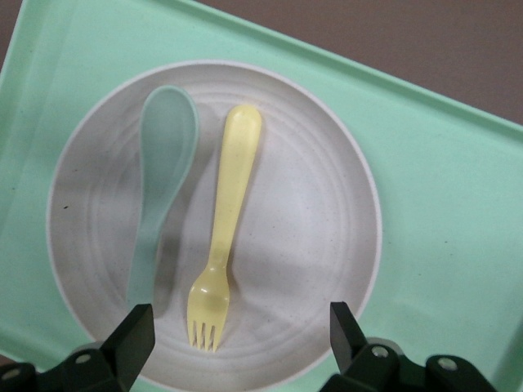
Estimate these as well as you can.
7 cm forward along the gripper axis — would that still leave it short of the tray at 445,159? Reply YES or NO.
NO
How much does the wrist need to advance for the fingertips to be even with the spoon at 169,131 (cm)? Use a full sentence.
The remaining forward travel before the fingers are even with the spoon at 169,131 is 3.3 cm.
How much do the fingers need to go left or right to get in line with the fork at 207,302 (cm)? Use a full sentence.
In the left-right direction, the fork at 207,302 is displaced from the claw by 2.4 cm left.
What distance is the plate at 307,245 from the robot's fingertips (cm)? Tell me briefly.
The plate at 307,245 sits 6.3 cm from the gripper's fingertips.
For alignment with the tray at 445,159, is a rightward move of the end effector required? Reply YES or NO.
YES
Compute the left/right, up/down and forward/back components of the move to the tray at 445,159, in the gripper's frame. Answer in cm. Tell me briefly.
You'd move 12.4 cm right, 7.9 cm up and 3.9 cm forward.
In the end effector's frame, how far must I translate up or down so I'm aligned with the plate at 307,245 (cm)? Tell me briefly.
Move the gripper 2.4 cm up.
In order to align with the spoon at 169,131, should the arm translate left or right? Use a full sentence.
Relative to my fingers, the spoon at 169,131 is on my left.
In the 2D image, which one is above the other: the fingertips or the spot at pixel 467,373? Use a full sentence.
In the 2D image, the fingertips are above the spot at pixel 467,373.
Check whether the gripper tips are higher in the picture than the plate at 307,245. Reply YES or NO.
NO.
